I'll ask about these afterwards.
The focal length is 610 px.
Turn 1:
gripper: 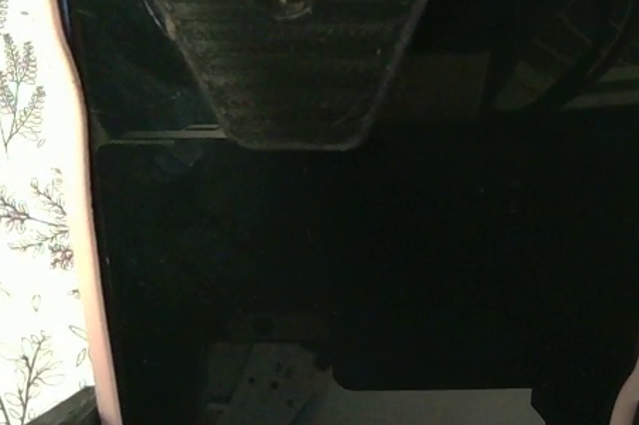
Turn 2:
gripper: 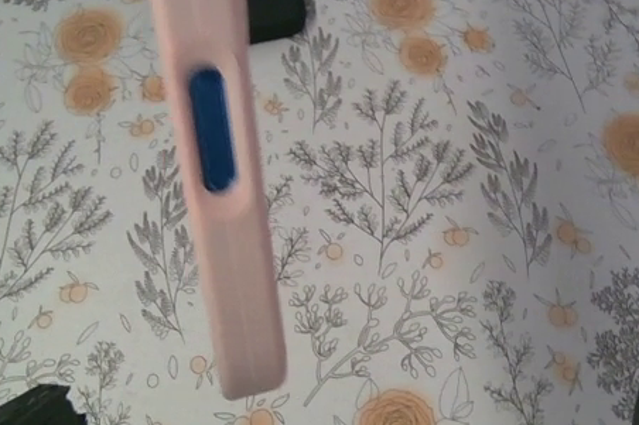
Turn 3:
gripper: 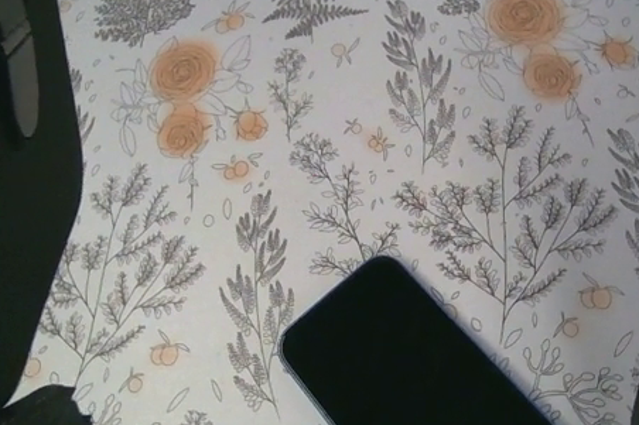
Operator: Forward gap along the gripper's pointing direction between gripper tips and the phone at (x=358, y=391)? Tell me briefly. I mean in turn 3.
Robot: Estimated 13 centimeters.
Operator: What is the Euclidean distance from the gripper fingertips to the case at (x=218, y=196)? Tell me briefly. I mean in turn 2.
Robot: approx 4 centimeters
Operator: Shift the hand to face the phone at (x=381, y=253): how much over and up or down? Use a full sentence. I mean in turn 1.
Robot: 0 centimeters to the right and 3 centimeters up should do it.
